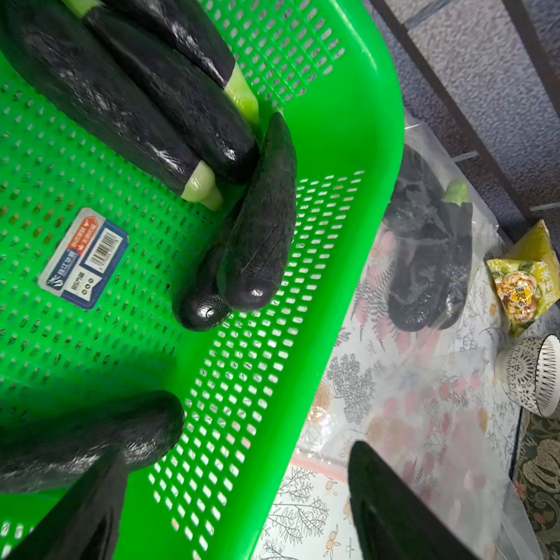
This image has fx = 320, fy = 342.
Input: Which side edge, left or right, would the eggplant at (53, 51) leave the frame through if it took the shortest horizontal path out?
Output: left
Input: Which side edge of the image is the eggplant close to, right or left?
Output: left
